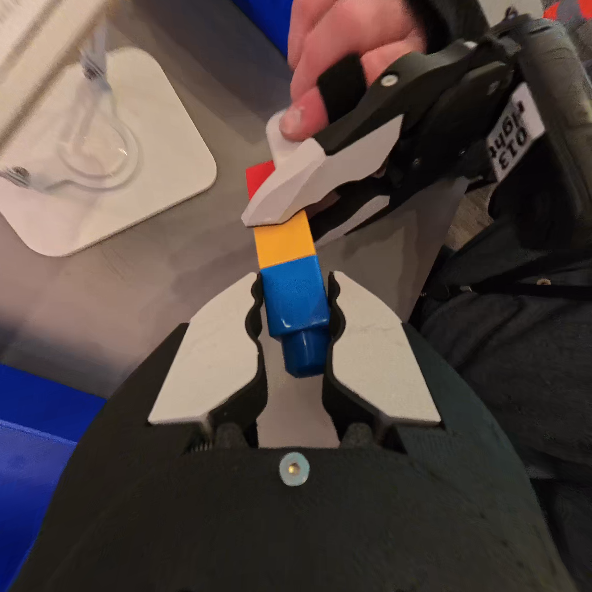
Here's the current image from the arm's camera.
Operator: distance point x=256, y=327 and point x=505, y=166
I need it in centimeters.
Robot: About 16.2 cm
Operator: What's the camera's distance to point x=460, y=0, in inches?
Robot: About 4.6 in
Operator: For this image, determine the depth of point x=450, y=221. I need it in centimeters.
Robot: About 43.7 cm
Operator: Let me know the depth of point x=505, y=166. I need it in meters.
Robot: About 0.138 m
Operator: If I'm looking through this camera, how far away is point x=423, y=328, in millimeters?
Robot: About 427 mm
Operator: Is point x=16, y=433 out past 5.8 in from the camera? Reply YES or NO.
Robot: YES
